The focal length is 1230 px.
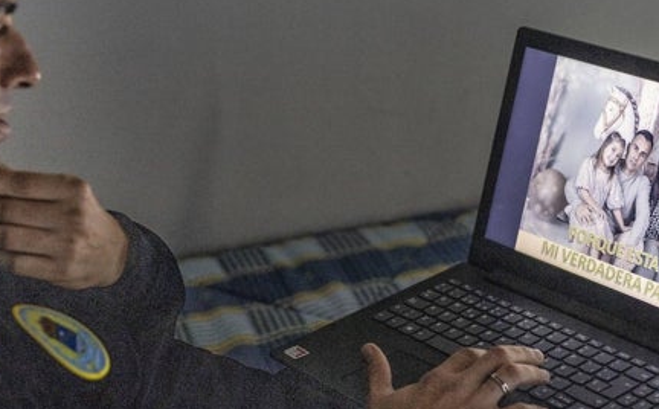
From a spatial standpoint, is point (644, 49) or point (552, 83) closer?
point (552, 83)

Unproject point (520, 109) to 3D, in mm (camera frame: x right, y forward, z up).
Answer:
(209, 1349, 104)

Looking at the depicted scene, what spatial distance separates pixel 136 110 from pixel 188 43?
0.10 meters

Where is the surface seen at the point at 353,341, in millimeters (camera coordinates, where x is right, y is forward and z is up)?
(24, 1269, -140)

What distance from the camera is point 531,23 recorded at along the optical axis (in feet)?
5.72

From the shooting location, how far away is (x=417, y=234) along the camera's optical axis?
5.66 ft

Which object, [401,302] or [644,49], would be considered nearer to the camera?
[401,302]

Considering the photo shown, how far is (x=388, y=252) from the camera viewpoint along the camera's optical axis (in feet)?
5.48

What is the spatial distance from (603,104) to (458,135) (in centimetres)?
52

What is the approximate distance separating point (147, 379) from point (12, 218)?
0.65ft

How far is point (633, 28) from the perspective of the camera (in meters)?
1.81

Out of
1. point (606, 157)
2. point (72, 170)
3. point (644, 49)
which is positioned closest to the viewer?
point (606, 157)

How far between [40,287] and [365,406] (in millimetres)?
321

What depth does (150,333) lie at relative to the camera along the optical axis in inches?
48.9

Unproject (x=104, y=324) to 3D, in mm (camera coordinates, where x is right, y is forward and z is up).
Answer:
(-210, 1152, -112)

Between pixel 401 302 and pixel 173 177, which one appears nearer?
pixel 401 302

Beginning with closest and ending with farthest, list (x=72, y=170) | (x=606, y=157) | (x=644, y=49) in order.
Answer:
(x=606, y=157), (x=72, y=170), (x=644, y=49)

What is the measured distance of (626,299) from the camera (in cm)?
127

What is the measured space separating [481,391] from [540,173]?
31cm

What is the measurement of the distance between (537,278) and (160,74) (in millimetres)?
524

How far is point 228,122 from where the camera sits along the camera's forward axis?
1587 mm

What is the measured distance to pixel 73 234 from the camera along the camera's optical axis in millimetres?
1194

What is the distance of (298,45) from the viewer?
1.59m
